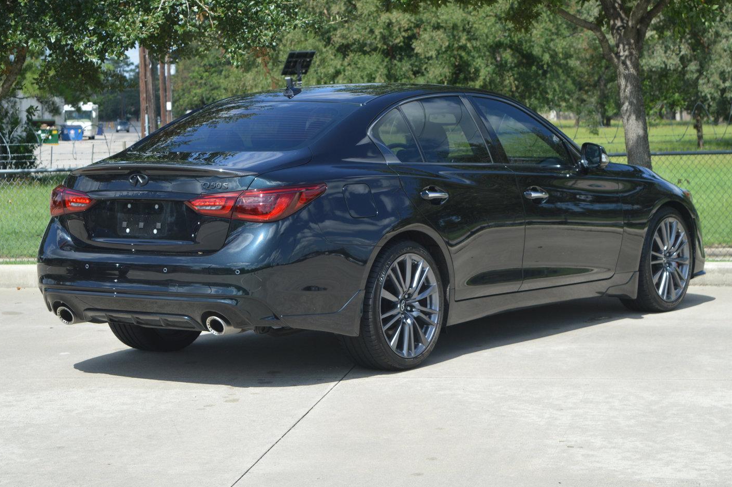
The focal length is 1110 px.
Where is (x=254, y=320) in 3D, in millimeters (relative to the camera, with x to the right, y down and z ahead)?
(-572, 396, 5716)

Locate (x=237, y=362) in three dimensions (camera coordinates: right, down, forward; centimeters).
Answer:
(-79, 73, 685)

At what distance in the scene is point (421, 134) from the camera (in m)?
6.73

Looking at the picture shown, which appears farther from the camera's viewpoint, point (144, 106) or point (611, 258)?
point (144, 106)

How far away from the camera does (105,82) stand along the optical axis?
21.7m

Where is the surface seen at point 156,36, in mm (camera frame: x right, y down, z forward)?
(-2406, -2376, 12714)

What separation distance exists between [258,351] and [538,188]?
2.11 metres

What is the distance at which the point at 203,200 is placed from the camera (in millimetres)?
5726

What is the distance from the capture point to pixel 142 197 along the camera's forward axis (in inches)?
234

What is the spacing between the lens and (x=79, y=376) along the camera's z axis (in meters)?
6.48

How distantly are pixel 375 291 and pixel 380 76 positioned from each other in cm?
3316

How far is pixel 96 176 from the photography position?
6165 millimetres

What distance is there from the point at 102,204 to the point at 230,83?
41615mm

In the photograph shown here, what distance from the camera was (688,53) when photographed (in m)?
50.6

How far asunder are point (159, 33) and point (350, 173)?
7.37 meters

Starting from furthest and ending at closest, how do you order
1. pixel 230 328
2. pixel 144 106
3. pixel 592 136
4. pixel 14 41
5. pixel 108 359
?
pixel 592 136 → pixel 144 106 → pixel 14 41 → pixel 108 359 → pixel 230 328

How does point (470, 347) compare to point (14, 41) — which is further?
point (14, 41)

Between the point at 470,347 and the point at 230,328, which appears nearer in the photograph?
the point at 230,328

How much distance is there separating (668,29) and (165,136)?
38428 mm

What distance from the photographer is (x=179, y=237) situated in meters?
5.82

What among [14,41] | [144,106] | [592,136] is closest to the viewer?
[14,41]

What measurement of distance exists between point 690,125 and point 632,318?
57.4 meters

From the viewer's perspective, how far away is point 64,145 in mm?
71915
